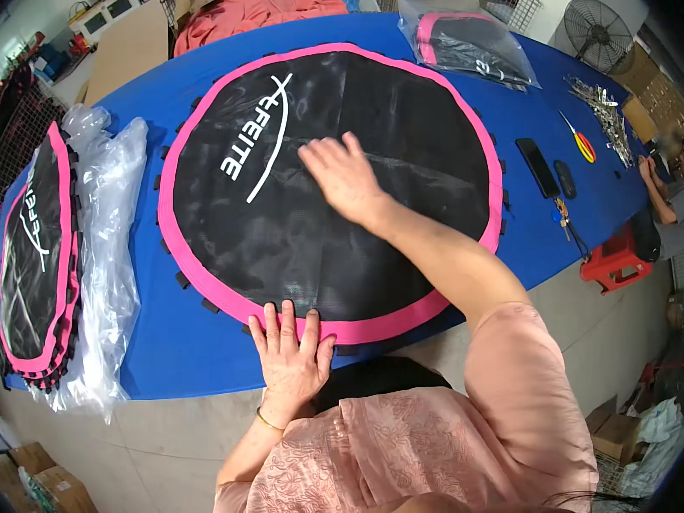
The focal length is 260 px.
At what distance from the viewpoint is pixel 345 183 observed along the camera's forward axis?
39.3cm

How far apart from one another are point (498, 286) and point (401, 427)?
194mm

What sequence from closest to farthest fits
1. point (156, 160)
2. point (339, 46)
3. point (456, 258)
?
1. point (456, 258)
2. point (156, 160)
3. point (339, 46)

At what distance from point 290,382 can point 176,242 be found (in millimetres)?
316

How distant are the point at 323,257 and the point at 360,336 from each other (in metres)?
0.14

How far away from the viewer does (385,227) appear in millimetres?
375

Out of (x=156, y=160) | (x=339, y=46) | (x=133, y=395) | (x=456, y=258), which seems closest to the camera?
(x=456, y=258)

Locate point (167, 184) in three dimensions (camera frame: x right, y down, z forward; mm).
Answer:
(-358, -150, 443)

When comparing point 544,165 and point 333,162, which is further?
point 544,165

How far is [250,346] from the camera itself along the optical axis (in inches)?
15.05

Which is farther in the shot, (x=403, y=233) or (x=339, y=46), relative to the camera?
(x=339, y=46)

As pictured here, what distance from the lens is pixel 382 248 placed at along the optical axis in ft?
1.38

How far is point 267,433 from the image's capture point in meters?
0.33

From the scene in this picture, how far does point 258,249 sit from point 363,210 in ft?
0.60

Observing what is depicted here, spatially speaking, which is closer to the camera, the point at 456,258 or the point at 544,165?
the point at 456,258

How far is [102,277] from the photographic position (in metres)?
0.34

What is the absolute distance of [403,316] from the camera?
407 mm

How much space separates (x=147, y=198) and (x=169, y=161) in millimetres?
97

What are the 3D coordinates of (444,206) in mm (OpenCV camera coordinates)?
(186, -89, 445)

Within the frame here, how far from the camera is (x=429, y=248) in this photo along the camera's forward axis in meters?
0.34

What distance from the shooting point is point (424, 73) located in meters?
0.54

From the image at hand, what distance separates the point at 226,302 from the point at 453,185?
0.46 meters

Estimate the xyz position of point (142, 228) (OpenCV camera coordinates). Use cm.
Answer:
(-40.2, -5.7, 42.1)
